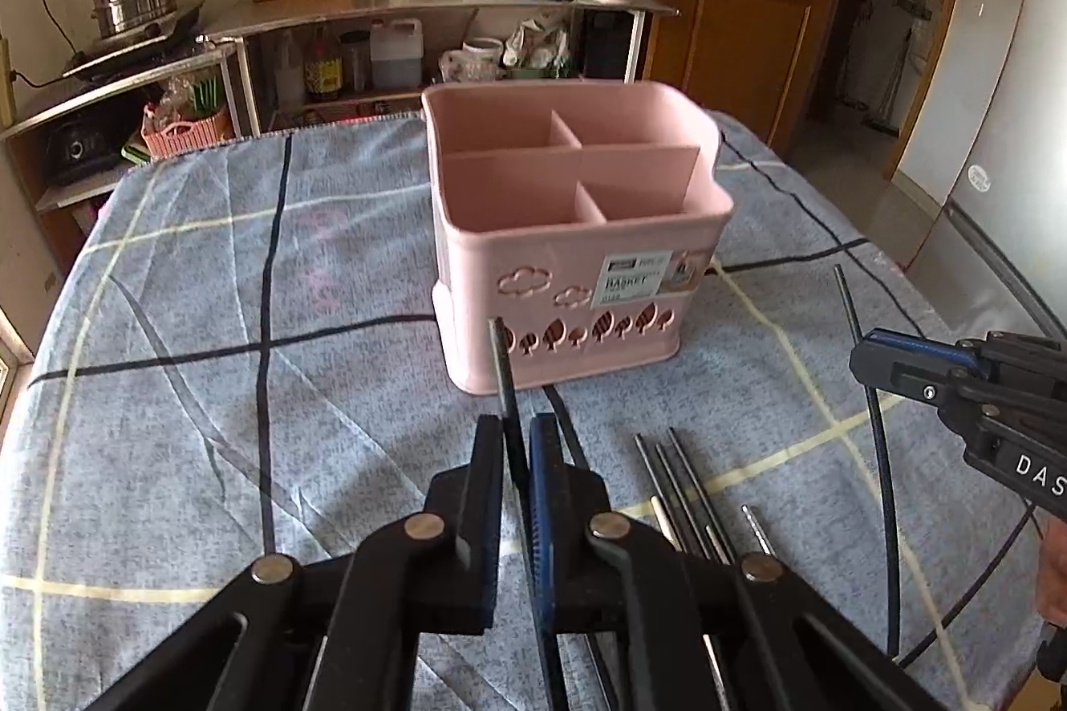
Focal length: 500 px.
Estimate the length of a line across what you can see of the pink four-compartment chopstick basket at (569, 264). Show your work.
Real size ≈ 17.1 cm
Edges: (574, 81), (589, 377)
Size in the image = sqrt((589 - 574)^2 + (377 - 81)^2) = 296 px
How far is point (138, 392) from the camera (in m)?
0.242
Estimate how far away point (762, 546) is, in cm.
20.8
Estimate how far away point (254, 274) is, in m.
0.321
